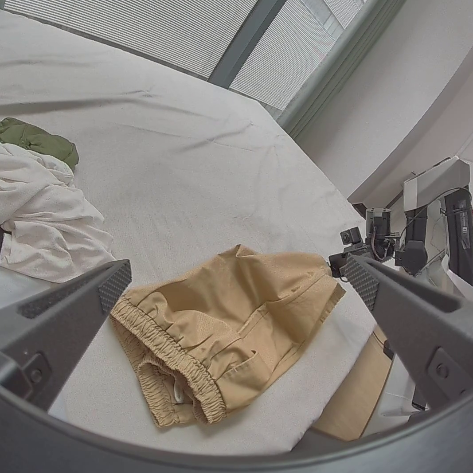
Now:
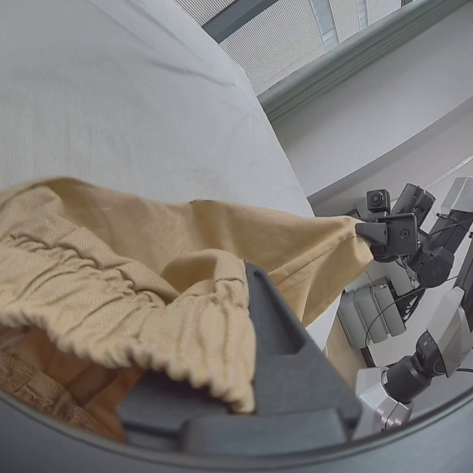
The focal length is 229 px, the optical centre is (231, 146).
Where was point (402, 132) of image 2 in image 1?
[423, 100]
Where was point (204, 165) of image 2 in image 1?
[240, 210]
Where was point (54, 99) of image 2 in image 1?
[139, 208]
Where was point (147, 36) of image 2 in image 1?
[172, 127]
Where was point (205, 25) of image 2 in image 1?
[212, 76]
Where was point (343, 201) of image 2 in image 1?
[389, 185]
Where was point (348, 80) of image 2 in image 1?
[356, 70]
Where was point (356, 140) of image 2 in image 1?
[383, 123]
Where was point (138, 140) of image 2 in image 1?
[193, 212]
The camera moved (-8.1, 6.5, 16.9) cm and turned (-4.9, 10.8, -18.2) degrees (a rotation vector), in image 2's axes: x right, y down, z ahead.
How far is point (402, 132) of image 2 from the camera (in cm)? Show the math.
In image 1: (423, 100)
Lens distortion: too large to triangulate
Depth ≈ 166.9 cm
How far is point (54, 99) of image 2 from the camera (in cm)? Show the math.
In image 1: (139, 208)
Lens distortion: too large to triangulate
Depth ≈ 21.5 cm
